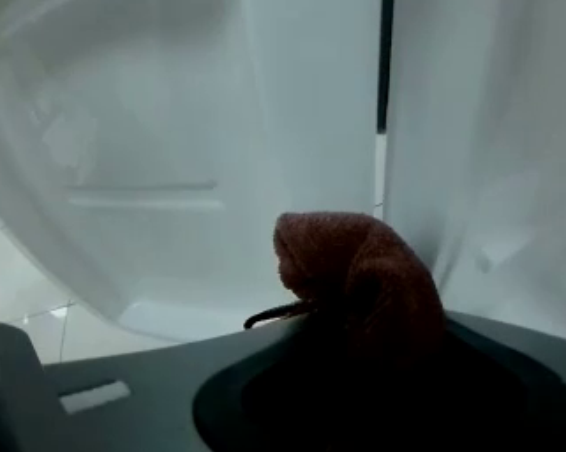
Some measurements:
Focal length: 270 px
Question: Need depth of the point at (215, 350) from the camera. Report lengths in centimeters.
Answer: Approx. 7.5 cm.

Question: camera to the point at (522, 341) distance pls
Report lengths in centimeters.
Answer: Approx. 4.9 cm.

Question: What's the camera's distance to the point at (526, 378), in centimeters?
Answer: Approx. 4.2 cm.

